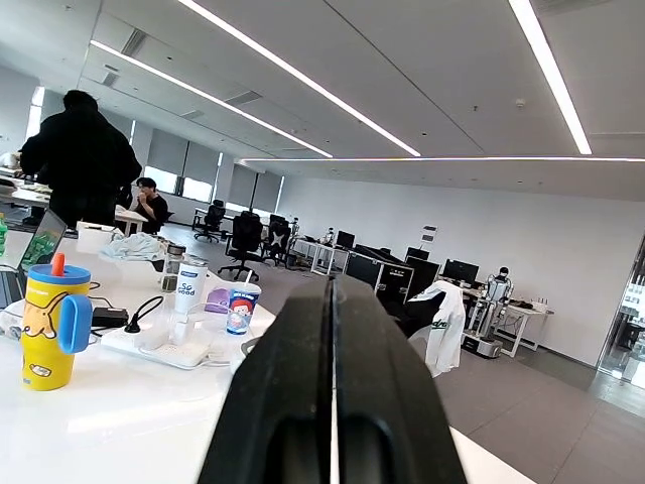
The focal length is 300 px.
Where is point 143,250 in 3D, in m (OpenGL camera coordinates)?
(-0.976, 0.072, -1.608)

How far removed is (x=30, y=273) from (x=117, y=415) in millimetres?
271

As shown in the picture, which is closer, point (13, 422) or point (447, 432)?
point (447, 432)

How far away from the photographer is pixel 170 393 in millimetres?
606

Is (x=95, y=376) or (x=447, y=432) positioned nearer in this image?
(x=447, y=432)

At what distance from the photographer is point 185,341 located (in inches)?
29.94

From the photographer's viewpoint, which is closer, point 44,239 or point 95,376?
point 95,376

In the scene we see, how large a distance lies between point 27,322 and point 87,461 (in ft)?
0.832

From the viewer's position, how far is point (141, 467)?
430 millimetres

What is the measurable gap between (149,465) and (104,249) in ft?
4.696

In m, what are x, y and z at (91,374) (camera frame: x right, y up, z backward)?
(-0.470, -0.218, -0.603)

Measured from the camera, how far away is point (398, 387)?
5.7cm

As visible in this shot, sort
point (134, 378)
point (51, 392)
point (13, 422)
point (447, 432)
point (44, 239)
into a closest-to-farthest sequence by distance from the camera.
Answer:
point (447, 432), point (13, 422), point (51, 392), point (134, 378), point (44, 239)

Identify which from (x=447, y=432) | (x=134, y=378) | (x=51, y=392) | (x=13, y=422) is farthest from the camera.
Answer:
(x=134, y=378)

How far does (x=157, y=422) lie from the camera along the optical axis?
520mm

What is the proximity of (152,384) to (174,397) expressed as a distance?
0.205 feet

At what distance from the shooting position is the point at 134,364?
67.0 cm

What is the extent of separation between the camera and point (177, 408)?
0.568 metres

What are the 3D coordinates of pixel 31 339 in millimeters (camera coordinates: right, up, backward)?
(-492, -124, -501)

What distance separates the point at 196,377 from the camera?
2.225 feet

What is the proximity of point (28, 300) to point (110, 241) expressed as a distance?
129.2cm

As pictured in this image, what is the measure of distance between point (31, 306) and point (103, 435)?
239 mm

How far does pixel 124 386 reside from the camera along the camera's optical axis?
0.593m
